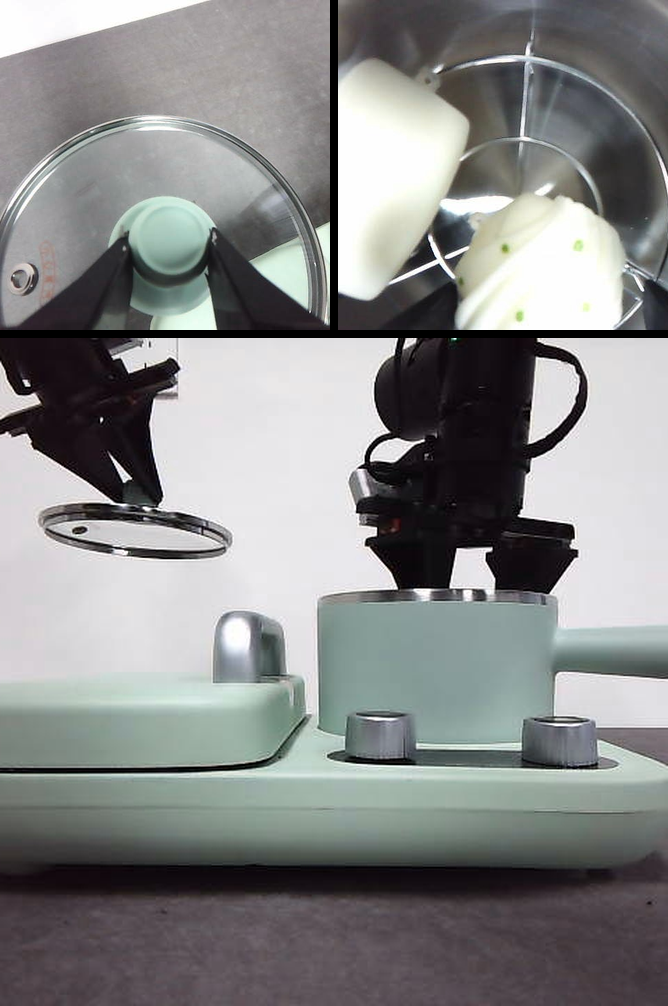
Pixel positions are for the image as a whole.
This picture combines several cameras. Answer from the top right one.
Q1. The distance from the gripper fingertips to the ridged white bun @ (534, 255) is what?
A1. About 0.028 m.

Q2. The gripper should point straight at the smooth cream bun @ (365, 178). How far must it move in each in-plane direction?
A2. Left 0.043 m, up 0.045 m.

